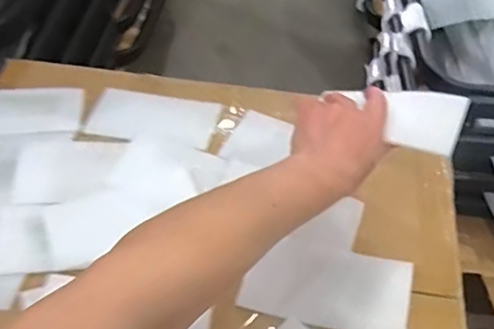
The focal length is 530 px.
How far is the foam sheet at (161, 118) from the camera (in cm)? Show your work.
Edge pixels: (90, 111), (215, 128)
True size ≈ 14.2 cm
Size in pixels = √((215 - 90)² + (128 - 111)²) = 126 px
Distance = focal length × true size / size in pixels = 530 × 14.2 / 126 = 59.7 cm
